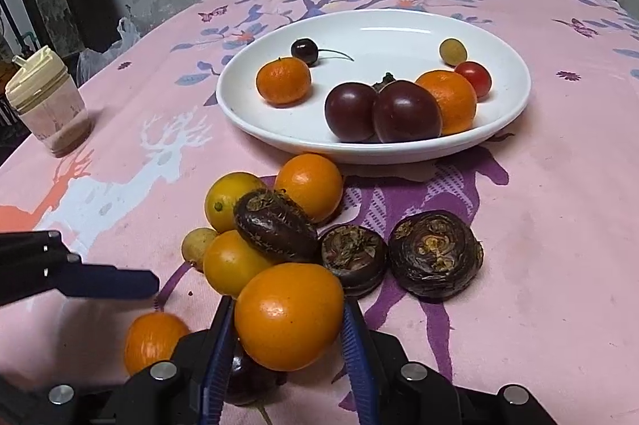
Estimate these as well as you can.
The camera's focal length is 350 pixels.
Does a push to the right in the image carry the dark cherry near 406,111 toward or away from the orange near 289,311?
away from

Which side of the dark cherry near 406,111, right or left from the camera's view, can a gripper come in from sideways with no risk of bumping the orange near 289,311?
right

